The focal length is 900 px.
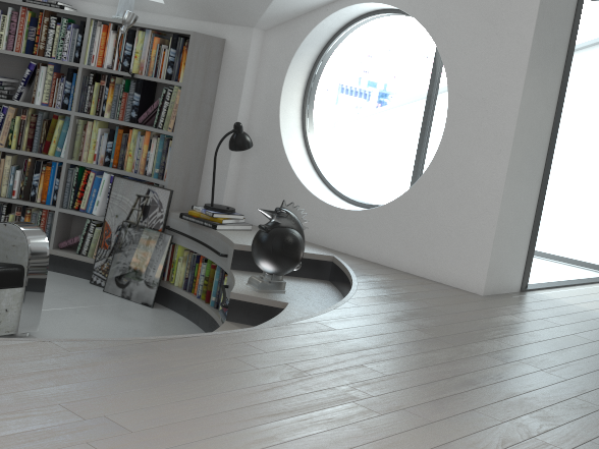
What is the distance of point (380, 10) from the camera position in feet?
21.3

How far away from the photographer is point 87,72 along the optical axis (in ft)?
23.7

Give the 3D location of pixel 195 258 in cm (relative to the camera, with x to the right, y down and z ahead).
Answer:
(-75, 24, 663)

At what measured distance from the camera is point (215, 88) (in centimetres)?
701

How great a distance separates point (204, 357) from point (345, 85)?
111 feet

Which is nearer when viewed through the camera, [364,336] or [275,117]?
[364,336]

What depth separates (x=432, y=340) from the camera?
4290 mm

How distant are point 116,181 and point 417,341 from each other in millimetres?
3571

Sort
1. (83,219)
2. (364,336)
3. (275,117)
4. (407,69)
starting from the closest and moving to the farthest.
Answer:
(364,336)
(275,117)
(83,219)
(407,69)

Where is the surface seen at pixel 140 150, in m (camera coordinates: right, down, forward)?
(-1.24, -0.58, 7.07)

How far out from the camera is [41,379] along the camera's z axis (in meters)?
2.92

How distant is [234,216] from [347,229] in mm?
835

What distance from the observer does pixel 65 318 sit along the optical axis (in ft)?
20.1

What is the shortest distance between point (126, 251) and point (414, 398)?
3977 mm

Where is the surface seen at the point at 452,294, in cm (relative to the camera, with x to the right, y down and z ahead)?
(94, 43, 553)

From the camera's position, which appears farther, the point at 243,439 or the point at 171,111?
the point at 171,111

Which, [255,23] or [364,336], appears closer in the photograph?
[364,336]

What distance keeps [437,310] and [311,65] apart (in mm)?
2622

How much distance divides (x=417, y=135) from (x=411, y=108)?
2.71 feet

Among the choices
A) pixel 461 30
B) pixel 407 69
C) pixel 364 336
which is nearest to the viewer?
pixel 364 336

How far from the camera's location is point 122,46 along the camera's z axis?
707cm

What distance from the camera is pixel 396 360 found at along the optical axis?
383 cm

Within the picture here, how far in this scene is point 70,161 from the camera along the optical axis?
23.7 feet
